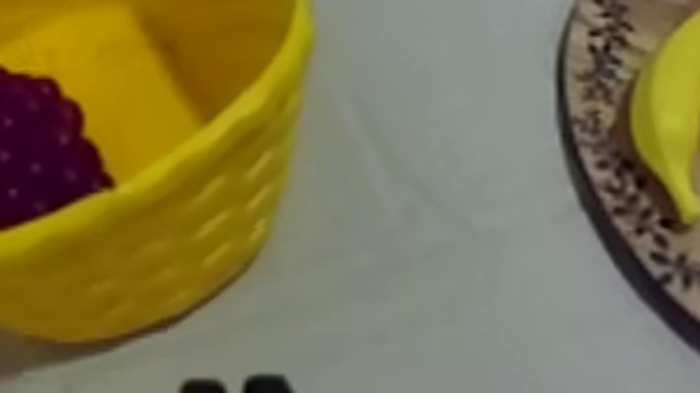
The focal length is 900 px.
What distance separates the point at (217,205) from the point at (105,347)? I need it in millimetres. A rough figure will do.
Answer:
Measured in 3D, the distance from the point at (217,205) to the point at (105,347) is 100 mm.
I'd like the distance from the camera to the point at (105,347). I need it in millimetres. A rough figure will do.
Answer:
The camera sees the point at (105,347) at a depth of 381 mm.
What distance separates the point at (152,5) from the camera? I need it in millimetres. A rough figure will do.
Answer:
Relative to the camera, the point at (152,5) sits at a depth of 477 mm.
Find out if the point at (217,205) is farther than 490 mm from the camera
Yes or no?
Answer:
No
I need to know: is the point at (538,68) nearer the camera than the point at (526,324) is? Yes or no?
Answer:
No
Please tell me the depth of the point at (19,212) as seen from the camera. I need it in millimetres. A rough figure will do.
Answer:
In camera coordinates, the point at (19,212) has a depth of 380 mm.
